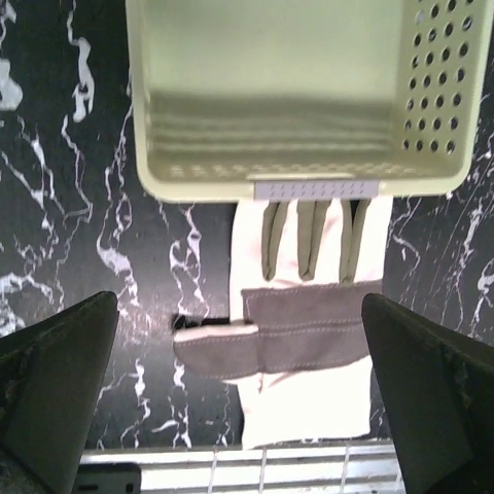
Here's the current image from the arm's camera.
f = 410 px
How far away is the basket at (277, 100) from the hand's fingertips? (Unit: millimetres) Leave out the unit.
203

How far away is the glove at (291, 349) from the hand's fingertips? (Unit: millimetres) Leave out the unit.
213

